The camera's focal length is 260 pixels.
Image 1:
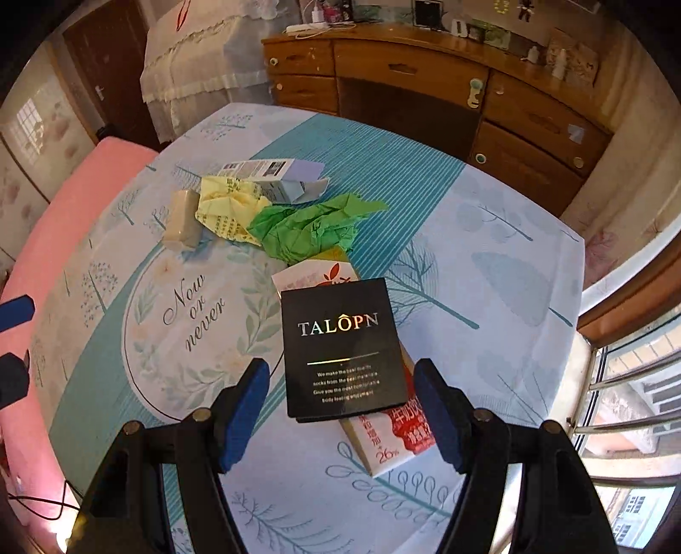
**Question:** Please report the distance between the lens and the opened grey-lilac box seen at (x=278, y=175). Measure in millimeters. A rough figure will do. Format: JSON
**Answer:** {"value_mm": 209}

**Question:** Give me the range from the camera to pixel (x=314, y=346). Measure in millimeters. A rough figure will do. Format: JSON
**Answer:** {"value_mm": 131}

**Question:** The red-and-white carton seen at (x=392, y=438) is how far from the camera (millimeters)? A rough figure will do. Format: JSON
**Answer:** {"value_mm": 117}

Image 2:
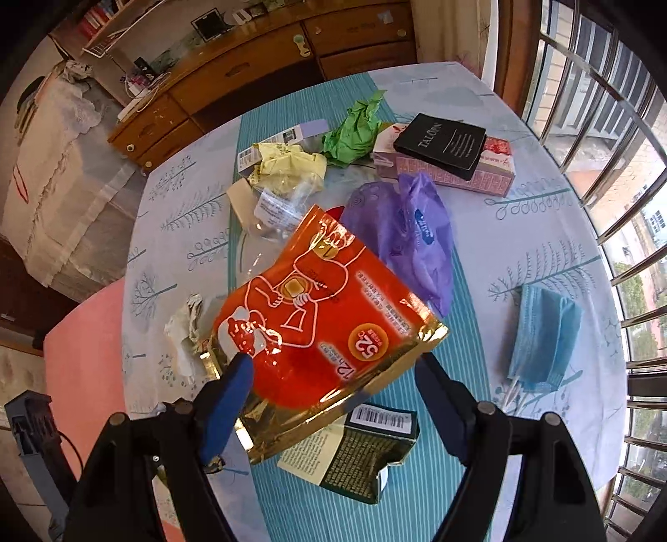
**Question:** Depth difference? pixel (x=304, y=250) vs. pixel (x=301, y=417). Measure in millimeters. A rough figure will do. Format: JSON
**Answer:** {"value_mm": 27}

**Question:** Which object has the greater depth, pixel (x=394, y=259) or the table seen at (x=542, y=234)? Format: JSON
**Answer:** {"value": "table seen at (x=542, y=234)"}

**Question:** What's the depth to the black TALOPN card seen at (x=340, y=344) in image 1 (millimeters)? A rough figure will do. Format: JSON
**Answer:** {"value_mm": 131}

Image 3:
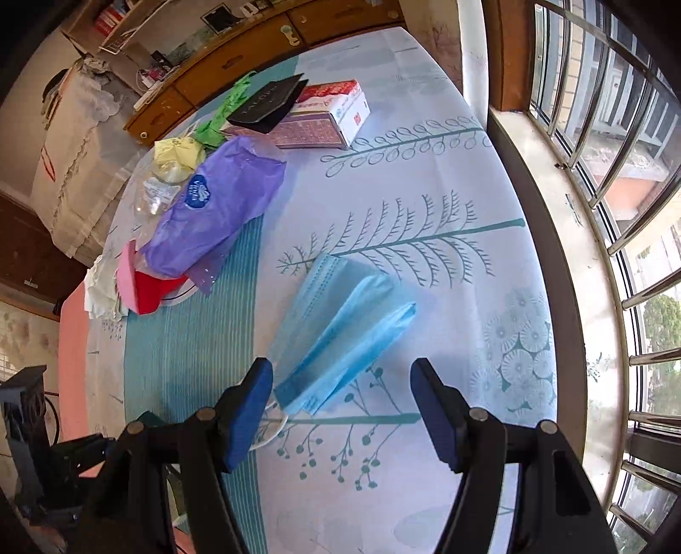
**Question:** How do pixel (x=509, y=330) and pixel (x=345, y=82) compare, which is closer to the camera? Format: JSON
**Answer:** {"value": "pixel (x=509, y=330)"}

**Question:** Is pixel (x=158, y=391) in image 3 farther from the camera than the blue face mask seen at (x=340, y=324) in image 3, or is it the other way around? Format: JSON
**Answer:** {"value": "pixel (x=158, y=391) in image 3"}

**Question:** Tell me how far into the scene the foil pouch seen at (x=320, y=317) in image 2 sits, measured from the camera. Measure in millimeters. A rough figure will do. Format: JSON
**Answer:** {"value_mm": 140}

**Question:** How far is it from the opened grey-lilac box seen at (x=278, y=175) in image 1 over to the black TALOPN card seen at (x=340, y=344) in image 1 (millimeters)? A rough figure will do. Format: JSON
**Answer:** {"value_mm": 162}

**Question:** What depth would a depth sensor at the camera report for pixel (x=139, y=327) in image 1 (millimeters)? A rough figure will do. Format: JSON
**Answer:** {"value_mm": 202}

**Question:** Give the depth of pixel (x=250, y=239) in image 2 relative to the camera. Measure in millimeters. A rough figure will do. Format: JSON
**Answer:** {"value_mm": 268}

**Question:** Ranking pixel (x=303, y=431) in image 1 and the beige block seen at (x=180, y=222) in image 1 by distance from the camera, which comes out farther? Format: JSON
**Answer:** {"value": "beige block seen at (x=180, y=222) in image 1"}

